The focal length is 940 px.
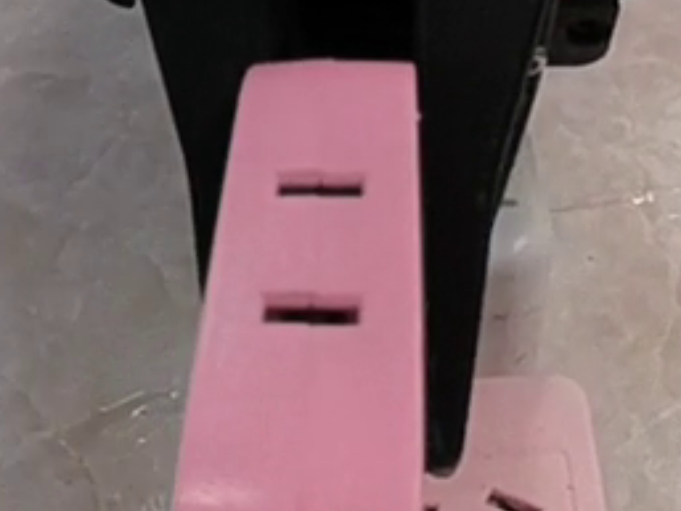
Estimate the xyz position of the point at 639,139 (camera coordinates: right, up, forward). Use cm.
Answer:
(10.2, 3.9, 30.6)

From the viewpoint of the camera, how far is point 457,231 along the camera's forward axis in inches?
3.97

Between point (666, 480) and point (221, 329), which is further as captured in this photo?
point (666, 480)

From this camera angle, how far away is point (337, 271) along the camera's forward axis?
7.1 cm

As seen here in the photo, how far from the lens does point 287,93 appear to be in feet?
0.27

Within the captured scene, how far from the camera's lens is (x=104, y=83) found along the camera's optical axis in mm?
366

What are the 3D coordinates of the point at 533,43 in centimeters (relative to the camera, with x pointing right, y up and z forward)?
(2.1, 2.3, 9.9)

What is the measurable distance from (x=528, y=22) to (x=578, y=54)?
0.06 metres

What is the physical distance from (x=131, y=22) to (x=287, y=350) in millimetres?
360

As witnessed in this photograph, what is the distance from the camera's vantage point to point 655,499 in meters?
0.21

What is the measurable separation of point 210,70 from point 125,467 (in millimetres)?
162

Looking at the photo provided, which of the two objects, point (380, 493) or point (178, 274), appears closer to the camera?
point (380, 493)

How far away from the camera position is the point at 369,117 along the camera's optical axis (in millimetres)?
81

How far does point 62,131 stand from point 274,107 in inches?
11.18

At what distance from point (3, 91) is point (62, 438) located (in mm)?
185

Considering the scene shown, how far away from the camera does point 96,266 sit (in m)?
0.29

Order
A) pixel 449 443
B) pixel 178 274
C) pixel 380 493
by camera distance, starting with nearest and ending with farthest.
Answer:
pixel 380 493 → pixel 449 443 → pixel 178 274

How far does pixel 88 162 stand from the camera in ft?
1.08

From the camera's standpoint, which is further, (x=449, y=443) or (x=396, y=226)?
(x=449, y=443)

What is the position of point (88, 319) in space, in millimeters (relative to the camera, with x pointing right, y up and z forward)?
(-76, -20, 276)

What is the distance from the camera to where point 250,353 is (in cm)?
6.6

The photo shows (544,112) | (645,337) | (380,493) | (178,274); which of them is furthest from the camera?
(544,112)
